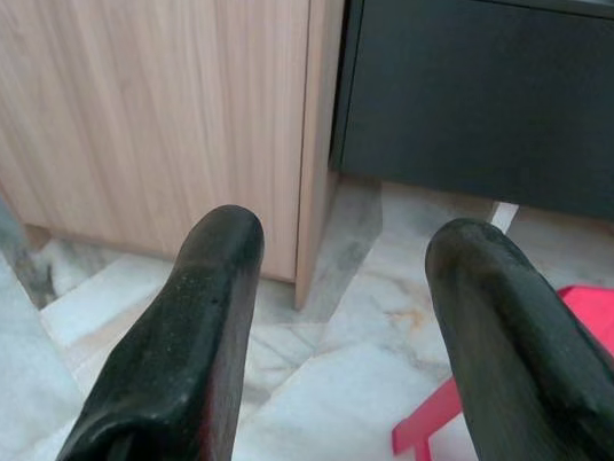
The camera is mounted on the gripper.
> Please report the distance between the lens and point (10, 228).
0.992 m
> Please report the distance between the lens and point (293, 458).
0.707 m
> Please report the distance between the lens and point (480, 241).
0.088 m
